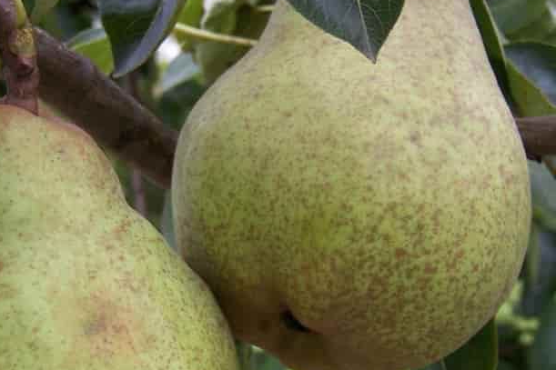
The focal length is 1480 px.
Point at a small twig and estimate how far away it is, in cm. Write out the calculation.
Location: (213, 35)
Endpoints: (174, 28), (257, 44)
Span in the image = √((257 − 174)² + (44 − 28)²) = 85 px
True span ≈ 2.4 cm
Distance from the camera = focal length × true span / span in the image = 1480 × 2.4 / 85 = 41.8 cm
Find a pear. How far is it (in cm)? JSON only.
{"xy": [33, 359], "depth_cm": 28.0}
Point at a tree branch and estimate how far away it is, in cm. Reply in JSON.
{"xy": [54, 61], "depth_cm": 34.0}
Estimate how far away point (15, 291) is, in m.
0.285
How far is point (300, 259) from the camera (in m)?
0.309
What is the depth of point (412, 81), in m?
0.315
